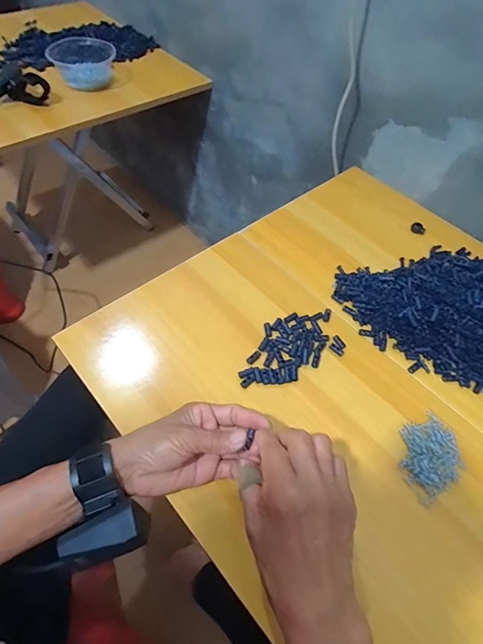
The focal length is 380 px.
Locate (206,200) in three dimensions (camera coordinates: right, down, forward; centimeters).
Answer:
(-10.6, -36.8, 113.1)

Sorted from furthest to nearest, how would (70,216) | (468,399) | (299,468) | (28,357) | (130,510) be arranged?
(70,216) > (28,357) > (468,399) > (130,510) > (299,468)

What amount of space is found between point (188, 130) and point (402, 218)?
939 millimetres

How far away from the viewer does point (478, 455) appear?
0.419m

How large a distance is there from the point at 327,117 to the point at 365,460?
2.024 feet

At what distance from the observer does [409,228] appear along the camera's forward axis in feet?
2.010

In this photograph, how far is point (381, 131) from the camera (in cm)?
64.2

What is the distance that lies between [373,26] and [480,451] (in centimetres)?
61.4

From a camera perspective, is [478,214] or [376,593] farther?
[478,214]

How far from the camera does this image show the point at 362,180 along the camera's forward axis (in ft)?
2.194

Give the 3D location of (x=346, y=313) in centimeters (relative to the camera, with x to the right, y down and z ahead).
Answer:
(13.8, -1.2, 50.3)

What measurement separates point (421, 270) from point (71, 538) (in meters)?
0.516

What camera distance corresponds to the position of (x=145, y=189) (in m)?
1.531

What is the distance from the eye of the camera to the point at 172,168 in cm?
143.5

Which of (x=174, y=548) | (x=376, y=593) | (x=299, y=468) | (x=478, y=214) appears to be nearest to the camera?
(x=299, y=468)

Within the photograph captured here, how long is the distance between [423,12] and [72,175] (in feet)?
2.966

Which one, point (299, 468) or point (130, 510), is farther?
point (130, 510)

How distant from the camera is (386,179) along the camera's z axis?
0.670 m

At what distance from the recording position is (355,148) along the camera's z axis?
2.247 ft

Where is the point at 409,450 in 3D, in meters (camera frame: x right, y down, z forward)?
(0.176, 0.134, 0.405)

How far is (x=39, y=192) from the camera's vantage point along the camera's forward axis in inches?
52.83

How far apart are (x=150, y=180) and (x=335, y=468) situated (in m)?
1.446

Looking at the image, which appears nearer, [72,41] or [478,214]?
[478,214]
